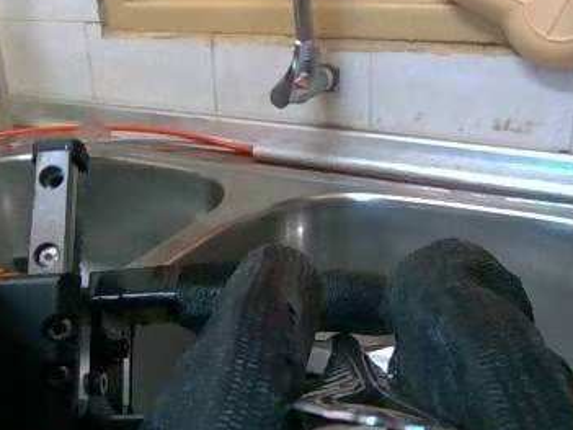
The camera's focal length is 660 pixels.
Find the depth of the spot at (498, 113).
Around 581 millimeters.
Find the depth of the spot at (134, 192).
Around 715 millimeters.
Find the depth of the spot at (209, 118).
Around 740 millimeters.
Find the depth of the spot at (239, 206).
Around 568 millimeters.
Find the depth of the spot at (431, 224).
Around 541 millimeters.
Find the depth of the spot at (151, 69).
Around 777 millimeters.
